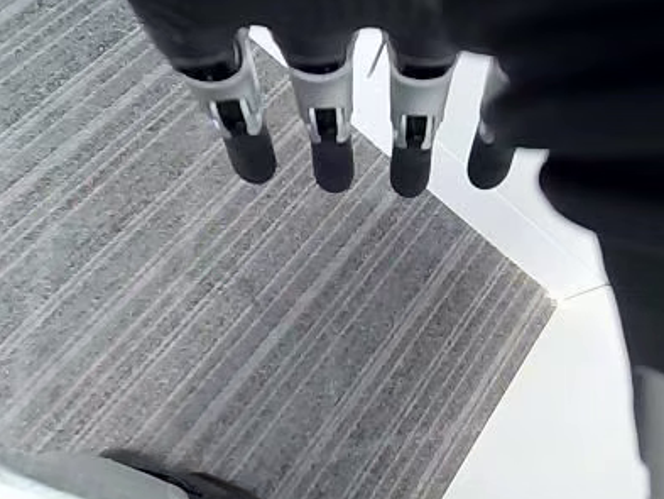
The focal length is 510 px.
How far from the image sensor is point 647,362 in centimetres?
8.0

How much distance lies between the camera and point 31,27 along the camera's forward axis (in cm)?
65.9

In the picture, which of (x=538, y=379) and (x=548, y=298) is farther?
(x=548, y=298)

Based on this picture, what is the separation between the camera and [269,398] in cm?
60.6

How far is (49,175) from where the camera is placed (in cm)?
62.6

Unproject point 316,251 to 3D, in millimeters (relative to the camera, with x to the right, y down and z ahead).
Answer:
(-17, -1, 653)

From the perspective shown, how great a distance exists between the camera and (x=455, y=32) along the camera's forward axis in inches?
2.88

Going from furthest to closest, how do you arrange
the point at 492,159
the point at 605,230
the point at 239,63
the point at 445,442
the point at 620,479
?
1. the point at 445,442
2. the point at 620,479
3. the point at 492,159
4. the point at 239,63
5. the point at 605,230

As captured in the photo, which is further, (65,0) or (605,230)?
(65,0)

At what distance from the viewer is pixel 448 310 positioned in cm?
66.2

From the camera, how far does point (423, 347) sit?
0.65 m

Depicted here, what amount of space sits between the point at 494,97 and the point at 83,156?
642 mm

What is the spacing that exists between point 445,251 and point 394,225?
7.7cm

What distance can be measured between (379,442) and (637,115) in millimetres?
605

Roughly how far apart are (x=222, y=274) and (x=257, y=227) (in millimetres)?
71

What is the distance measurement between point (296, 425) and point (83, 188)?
360 millimetres

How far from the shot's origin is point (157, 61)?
67.4cm

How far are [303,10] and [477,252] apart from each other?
63.7 cm

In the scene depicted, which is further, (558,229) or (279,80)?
(279,80)

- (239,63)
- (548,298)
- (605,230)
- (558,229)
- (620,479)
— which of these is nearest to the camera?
(605,230)

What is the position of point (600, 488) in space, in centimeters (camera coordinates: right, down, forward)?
(20.8, 18.4, 37.9)

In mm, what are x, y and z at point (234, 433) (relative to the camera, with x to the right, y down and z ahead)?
(-105, 201, 593)

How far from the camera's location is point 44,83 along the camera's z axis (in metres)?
0.65
